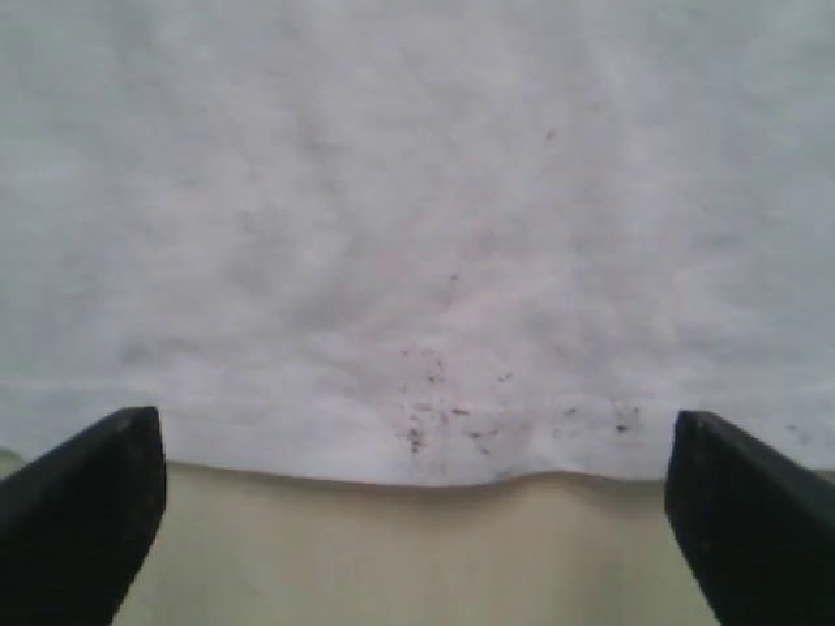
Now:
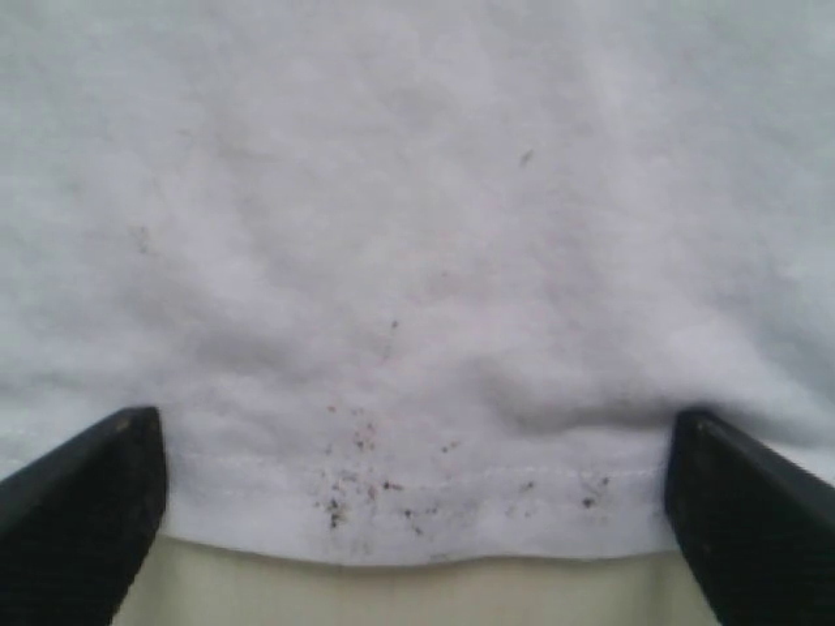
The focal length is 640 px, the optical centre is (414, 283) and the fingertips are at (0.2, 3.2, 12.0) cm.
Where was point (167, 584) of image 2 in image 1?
[273, 519]
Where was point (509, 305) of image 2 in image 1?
[545, 256]
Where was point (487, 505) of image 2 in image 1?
[538, 428]
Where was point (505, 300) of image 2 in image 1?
[542, 252]
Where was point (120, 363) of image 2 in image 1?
[232, 327]
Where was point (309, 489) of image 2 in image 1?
[391, 422]
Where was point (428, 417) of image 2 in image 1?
[486, 351]
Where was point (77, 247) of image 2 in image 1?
[194, 231]
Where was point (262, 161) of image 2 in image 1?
[339, 152]
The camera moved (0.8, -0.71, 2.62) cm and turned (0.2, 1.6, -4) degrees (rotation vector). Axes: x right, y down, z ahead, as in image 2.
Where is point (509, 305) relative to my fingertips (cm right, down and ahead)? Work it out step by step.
In image 1: (545, 256)
Lens distortion: small
With the camera's turn undone = (545, 256) rotated by (-0.2, -1.6, 4) degrees = (528, 267)
Disparity in y = 267 - 305 = -38 px
Pixels from centre = 267 - 283 = -16 px
Depth = (focal length * move down - pixels from centre * move ahead) / disparity = (640 * (-0.71) - (-16) * 2.62) / (-38) = (-454.4 - (-41.92)) / (-38) = -412.48 / (-38) = 10.9 cm
Right of the camera = (x - centre x) * depth / focal length = (509 - 414) * 10.9 / 640 = 1.6 cm
Down from the camera = (y - centre y) * depth / focal length = (305 - 283) * 10.9 / 640 = 0.4 cm
Offset = (right, down, depth) - fingertips = (1.6, 0.4, 10.9) - (0.2, 3.2, 12.0) = (1.4, -2.8, -1.1) cm
Between the fingers? no
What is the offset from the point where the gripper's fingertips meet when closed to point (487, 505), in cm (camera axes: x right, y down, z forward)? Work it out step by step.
In image 1: (538, 428)
Lens distortion: small
With the camera's turn undone = (538, 428) rotated by (-0.2, -1.6, 4) degrees = (509, 437)
Disparity in y = 437 - 505 = -68 px
Pixels from centre = 437 - 283 = 154 px
Depth = (focal length * move down - pixels from centre * move ahead) / disparity = (640 * (-0.71) - 154 * 2.62) / (-68) = (-454.4 - 403.48) / (-68) = -857.88 / (-68) = 12.6 cm
Right of the camera = (x - centre x) * depth / focal length = (487 - 414) * 12.6 / 640 = 1.4 cm
Down from the camera = (y - centre y) * depth / focal length = (505 - 283) * 12.6 / 640 = 4.4 cm
Offset = (right, down, depth) - fingertips = (1.4, 4.4, 12.6) - (0.2, 3.2, 12.0) = (1.2, 1.2, 0.6) cm
Between the fingers? maybe
